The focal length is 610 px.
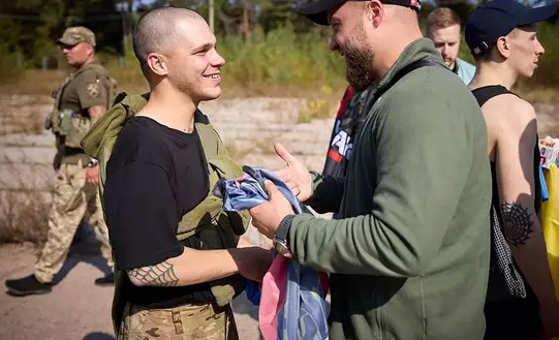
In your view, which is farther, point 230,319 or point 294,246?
point 230,319

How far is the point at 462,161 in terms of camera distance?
173 centimetres

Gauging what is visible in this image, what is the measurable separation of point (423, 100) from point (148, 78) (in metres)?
1.14

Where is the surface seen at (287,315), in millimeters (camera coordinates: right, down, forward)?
(27, 475, 1994)

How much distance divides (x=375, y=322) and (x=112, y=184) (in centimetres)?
97

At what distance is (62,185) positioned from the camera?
531cm

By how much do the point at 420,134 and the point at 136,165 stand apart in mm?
957

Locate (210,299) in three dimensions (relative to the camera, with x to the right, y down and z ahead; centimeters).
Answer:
(-27, 51, 240)

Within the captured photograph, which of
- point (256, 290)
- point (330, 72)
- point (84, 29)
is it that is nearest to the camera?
point (256, 290)

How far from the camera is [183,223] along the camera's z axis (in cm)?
224

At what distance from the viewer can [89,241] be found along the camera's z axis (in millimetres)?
6607

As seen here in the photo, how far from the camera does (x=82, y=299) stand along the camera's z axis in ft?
16.8

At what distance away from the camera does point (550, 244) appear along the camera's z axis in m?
2.62

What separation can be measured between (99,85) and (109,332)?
2.13 m

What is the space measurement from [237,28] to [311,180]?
42339 millimetres

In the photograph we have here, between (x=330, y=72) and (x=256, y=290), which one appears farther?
(x=330, y=72)

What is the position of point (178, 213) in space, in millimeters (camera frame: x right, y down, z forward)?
(-362, 155, 2179)

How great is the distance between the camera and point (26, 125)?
48.7 ft

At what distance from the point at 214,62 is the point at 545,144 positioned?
1.53m

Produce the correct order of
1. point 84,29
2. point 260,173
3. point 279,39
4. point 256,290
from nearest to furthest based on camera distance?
point 260,173, point 256,290, point 84,29, point 279,39

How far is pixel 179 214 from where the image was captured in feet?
7.26

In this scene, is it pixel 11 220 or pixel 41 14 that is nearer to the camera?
pixel 11 220

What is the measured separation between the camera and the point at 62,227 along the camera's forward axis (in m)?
5.29
